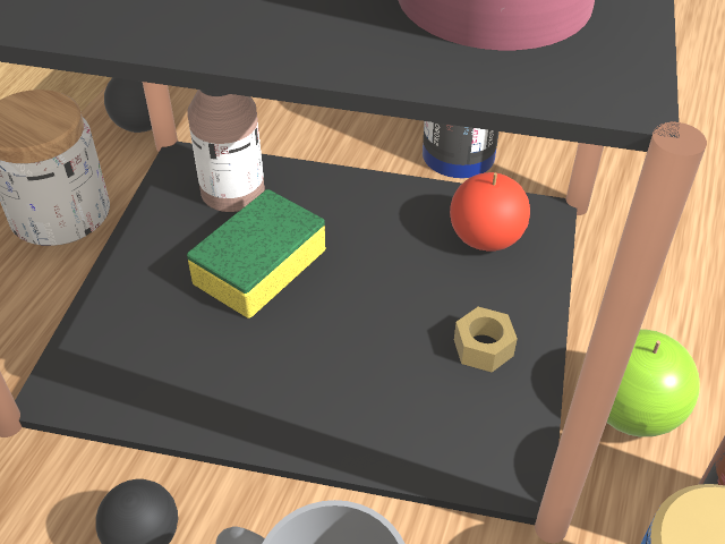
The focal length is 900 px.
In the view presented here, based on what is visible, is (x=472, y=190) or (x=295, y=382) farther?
(x=472, y=190)

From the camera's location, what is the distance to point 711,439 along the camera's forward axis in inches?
23.85

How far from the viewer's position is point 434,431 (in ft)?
1.969

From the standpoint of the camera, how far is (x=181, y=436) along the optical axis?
23.50 inches

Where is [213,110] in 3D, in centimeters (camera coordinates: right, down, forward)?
(-11.2, -12.1, 67.9)

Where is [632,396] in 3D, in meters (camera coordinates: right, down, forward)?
(0.171, 0.078, 0.566)

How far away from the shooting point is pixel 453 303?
677 mm

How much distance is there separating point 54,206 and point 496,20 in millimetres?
440

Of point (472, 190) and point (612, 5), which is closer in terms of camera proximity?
point (612, 5)

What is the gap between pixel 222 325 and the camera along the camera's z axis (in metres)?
0.661

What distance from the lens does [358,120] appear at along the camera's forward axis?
84.1 centimetres

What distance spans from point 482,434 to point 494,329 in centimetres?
8.4

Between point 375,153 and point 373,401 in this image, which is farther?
point 375,153

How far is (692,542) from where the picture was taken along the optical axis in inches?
17.23

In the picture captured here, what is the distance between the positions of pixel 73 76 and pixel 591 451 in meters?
1.054

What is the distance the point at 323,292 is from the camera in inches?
26.91

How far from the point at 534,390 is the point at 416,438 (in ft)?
0.301
